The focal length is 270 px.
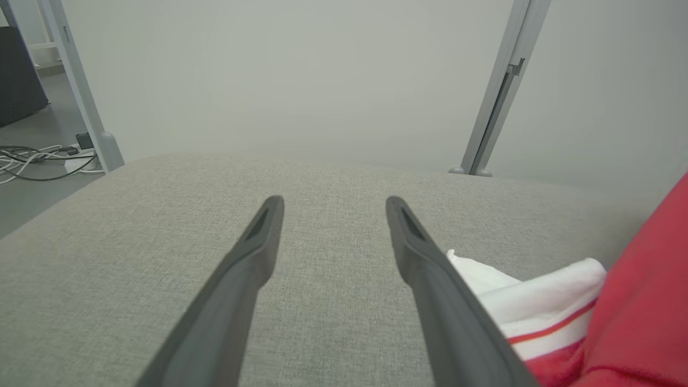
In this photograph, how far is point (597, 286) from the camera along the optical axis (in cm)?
18.5

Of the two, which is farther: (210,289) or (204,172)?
(204,172)

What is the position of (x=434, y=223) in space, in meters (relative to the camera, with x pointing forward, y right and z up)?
(0.266, 0.090, -0.030)

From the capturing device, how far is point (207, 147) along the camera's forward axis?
2.308 feet

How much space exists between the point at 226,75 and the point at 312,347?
0.618 metres

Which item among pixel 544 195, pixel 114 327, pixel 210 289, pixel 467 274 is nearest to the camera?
pixel 210 289

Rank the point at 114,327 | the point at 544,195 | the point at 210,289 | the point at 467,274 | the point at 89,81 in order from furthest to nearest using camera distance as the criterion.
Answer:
the point at 89,81
the point at 544,195
the point at 467,274
the point at 114,327
the point at 210,289

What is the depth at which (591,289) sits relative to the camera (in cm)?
18.5

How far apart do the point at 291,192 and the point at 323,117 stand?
0.372m

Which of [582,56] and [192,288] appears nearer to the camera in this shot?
[192,288]

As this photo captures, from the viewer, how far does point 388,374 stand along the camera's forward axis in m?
0.152

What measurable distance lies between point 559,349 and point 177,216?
31.8 centimetres

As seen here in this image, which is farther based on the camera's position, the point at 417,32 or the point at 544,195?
the point at 417,32

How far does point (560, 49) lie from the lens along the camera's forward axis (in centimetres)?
50.8

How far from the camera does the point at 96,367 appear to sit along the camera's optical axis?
145 mm

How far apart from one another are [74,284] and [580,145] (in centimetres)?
88.0

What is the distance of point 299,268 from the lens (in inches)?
8.28

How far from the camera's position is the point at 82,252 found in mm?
217

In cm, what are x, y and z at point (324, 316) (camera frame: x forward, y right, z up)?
(17.8, -1.3, -8.2)

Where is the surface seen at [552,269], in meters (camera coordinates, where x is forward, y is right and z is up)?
(0.220, 0.174, -0.064)

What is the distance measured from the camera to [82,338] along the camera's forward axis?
0.157m

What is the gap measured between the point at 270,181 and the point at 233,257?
261 mm

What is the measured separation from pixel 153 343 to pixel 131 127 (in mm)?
750
